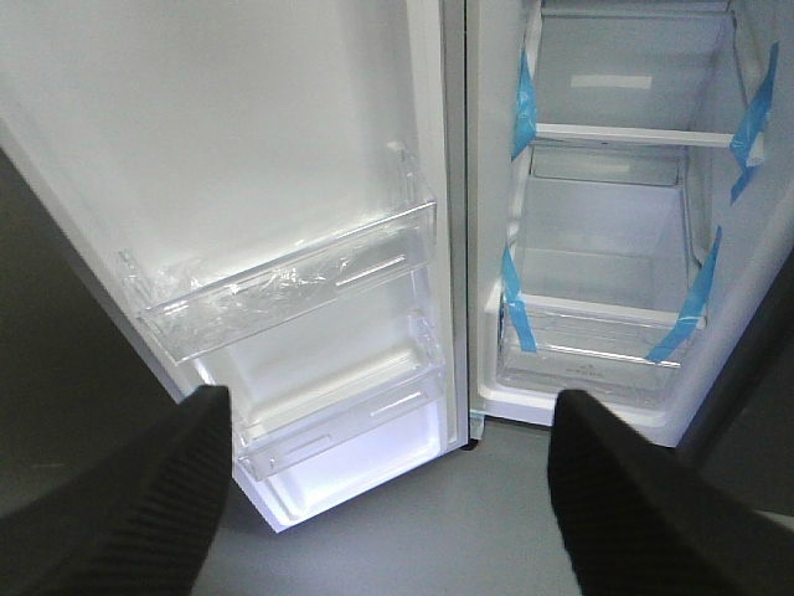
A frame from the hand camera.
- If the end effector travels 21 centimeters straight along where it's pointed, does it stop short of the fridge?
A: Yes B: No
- A
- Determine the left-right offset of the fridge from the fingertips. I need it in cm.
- right: 0.5 centimeters
